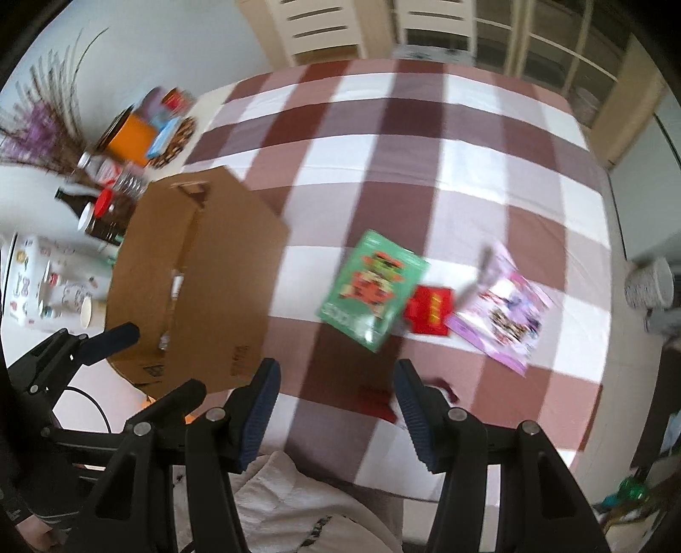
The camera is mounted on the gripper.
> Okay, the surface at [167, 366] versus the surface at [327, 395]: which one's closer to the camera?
The surface at [167, 366]
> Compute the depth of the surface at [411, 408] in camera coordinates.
Around 91 millimetres
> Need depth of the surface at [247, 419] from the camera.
Around 76 millimetres
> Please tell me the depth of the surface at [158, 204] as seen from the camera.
Around 274 millimetres
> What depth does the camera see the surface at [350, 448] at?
Around 287 millimetres
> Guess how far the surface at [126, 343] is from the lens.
Around 141 millimetres
